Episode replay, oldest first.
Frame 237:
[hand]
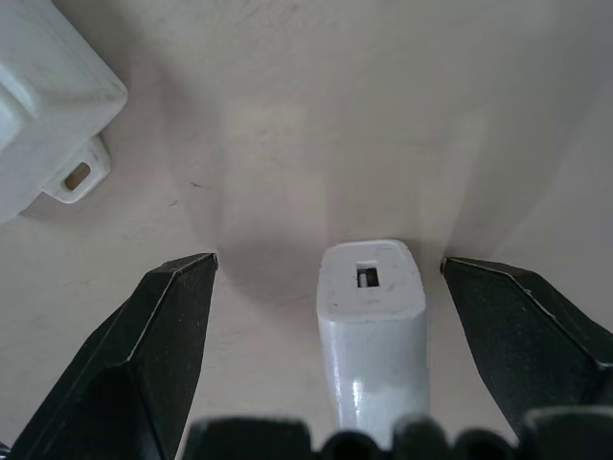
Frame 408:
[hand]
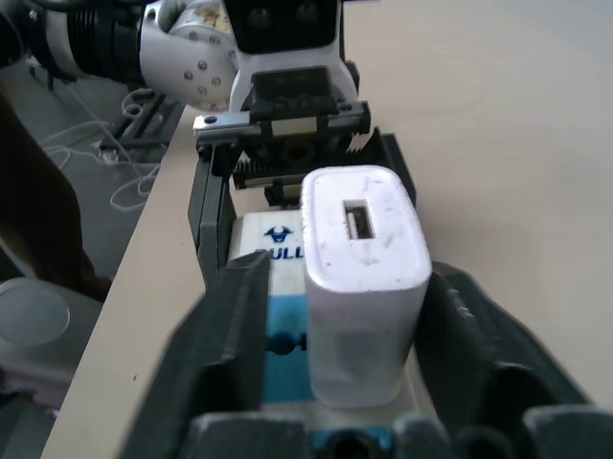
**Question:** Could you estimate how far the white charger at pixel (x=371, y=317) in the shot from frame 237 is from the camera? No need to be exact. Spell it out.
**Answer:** Three inches

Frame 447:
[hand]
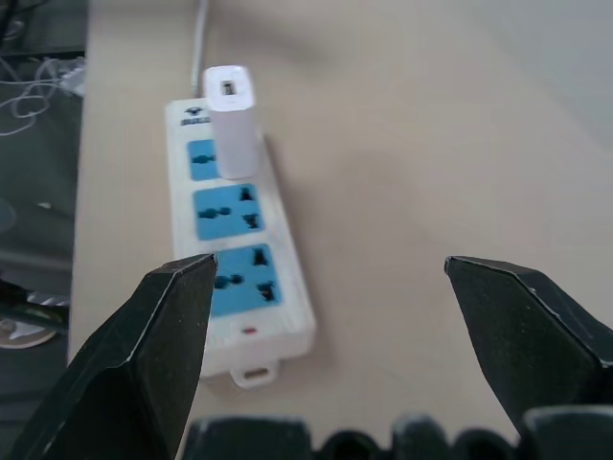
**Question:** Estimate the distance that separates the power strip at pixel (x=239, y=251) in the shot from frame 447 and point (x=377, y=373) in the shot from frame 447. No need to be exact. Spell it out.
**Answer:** Four inches

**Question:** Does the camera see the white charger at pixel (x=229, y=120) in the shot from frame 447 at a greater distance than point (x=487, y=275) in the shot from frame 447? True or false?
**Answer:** True

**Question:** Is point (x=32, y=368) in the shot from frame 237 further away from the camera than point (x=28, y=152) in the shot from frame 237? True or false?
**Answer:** True

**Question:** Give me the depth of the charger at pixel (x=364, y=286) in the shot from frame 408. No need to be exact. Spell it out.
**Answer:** Three inches

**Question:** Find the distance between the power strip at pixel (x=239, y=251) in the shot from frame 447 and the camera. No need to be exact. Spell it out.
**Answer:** Seven inches

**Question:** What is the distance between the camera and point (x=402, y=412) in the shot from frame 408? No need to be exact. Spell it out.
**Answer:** Four inches

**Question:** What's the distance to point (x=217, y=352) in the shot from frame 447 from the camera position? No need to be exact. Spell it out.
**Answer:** Six inches

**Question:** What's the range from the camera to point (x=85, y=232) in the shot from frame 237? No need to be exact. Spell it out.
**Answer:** Four inches

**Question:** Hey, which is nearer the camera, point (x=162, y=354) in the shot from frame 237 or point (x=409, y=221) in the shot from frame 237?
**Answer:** Point (x=162, y=354) in the shot from frame 237

